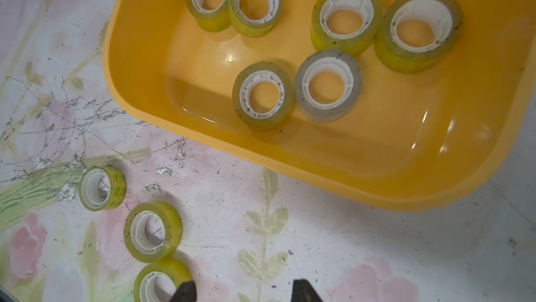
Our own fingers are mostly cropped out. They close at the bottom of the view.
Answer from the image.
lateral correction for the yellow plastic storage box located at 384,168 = Right.
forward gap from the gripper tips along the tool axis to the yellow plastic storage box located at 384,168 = 9.5 centimeters.
